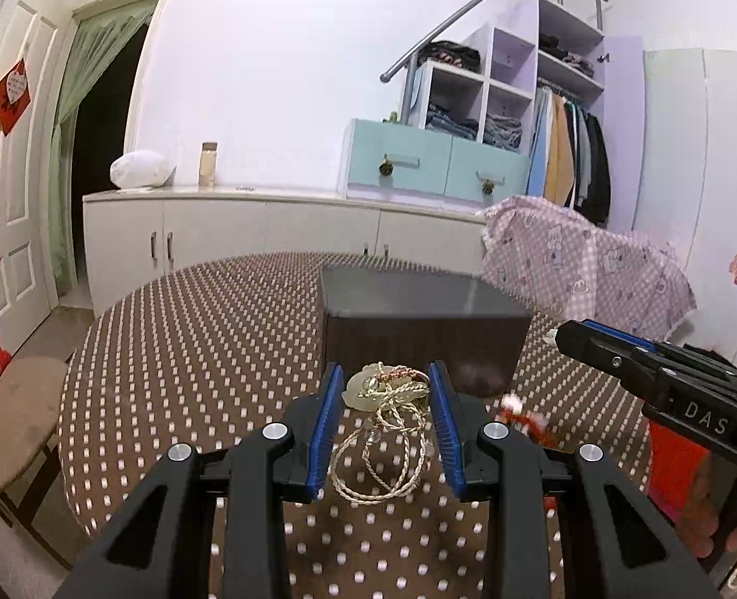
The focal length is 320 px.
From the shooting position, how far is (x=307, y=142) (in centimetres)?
131.2

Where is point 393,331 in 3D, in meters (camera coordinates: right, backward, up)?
(0.014, -0.180, -0.018)

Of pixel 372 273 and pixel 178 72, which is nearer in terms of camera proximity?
pixel 372 273

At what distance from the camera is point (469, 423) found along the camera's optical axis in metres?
0.081

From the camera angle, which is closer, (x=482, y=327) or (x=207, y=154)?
(x=482, y=327)

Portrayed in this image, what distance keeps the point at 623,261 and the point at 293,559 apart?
3.393 feet

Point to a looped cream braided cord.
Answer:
[378,390]

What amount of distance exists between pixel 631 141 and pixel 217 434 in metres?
1.735

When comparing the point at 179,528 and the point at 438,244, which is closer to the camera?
the point at 179,528

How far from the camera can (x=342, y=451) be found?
15.5cm

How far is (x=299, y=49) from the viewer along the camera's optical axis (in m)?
1.132

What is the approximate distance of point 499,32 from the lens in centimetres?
93.4

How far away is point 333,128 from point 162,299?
1268 millimetres

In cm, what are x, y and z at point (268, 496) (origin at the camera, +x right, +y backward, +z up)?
(-2.1, -5.6, -4.1)

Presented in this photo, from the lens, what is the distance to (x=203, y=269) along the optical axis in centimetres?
40.5

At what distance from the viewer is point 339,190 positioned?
126.1 centimetres

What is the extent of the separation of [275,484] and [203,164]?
56.48 inches

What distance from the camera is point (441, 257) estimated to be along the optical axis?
1.126 metres
